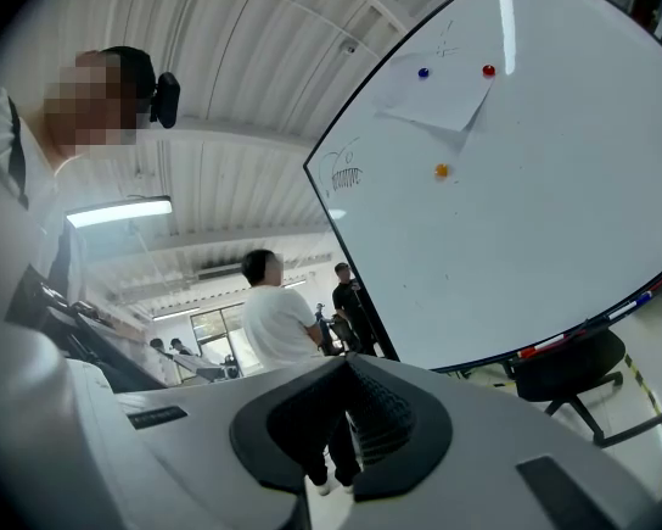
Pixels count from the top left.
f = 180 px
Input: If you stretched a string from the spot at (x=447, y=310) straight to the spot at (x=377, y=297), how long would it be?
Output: About 0.22 metres
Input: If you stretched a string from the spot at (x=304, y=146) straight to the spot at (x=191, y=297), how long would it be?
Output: About 5.13 metres
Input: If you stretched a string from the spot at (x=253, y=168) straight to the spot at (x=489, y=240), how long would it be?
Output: About 2.45 metres
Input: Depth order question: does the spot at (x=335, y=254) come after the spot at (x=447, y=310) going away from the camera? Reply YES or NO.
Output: YES
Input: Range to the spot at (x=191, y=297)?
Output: About 4.63 metres
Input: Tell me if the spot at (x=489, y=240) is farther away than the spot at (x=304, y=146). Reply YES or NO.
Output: NO
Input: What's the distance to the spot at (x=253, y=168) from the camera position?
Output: About 2.05 metres
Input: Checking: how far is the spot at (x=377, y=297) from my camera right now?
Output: About 0.58 metres
